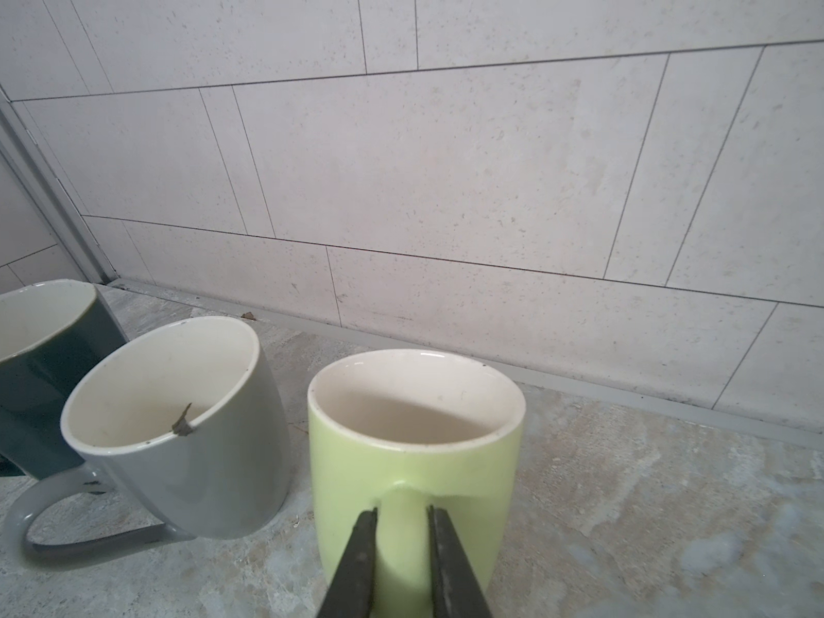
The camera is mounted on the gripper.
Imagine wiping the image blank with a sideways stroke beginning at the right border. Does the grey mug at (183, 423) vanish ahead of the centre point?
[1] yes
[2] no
[2] no
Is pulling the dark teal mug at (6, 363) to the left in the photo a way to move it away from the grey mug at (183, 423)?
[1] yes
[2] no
[1] yes
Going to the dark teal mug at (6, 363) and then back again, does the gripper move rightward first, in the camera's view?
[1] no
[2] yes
[1] no
